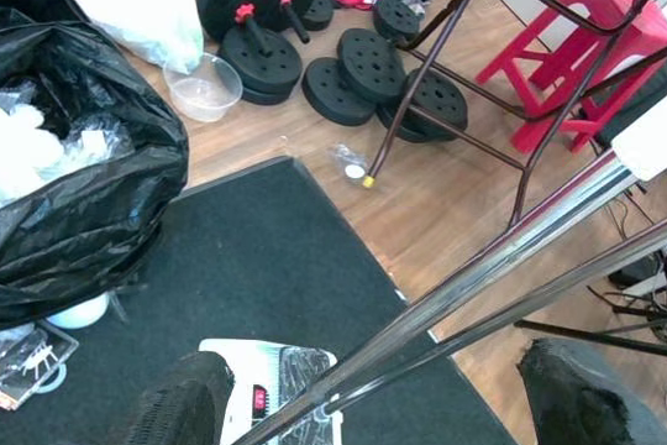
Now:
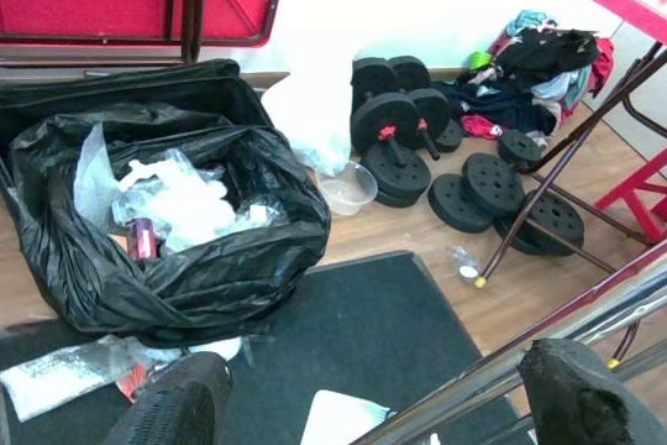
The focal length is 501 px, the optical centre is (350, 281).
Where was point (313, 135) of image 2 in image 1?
[152, 23]
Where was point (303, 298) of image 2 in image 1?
[173, 232]
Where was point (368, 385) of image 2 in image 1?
[262, 316]
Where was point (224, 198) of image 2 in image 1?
[41, 127]
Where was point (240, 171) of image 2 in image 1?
[59, 84]
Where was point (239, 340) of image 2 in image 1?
[104, 297]
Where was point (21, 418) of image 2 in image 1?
out of view
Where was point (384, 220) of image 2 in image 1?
[255, 122]
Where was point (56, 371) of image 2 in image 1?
out of view
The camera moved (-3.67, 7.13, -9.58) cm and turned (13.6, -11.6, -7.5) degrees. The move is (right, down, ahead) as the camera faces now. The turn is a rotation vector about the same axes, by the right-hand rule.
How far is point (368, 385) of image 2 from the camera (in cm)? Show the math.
Same point in image 1: (262, 316)
Lens distortion: small
Corrected for the turn = (262, 316) rotated by (-13.6, 11.6, 7.5) degrees = (351, 433)
Parallax in y = 433 − 385 = 48 px
Pixels from centre = 433 − 281 = 152 px
Depth = (focal length × move down − pixels from centre × move ahead) ÷ parallax = (501 × 7.13 − 152 × (-9.58)) ÷ 48 = (3572.13 − (-1456.16)) ÷ 48 = 5028.29 ÷ 48 = 104.8 cm
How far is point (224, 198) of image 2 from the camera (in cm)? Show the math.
Same point in image 1: (41, 127)
Lens distortion: small
Corrected for the turn = (41, 127) rotated by (-13.6, 11.6, 7.5) degrees = (189, 231)
Parallax in x = 189 − 224 = -35 px
Pixels from centre = 189 − 350 = -161 px
Depth = (focal length × move right − pixels from centre × move ahead) ÷ parallax = (501 × (-3.67) − (-161) × (-9.58)) ÷ (-35) = (-1838.67 − 1542.38) ÷ (-35) = -3381.05 ÷ (-35) = 96.6 cm
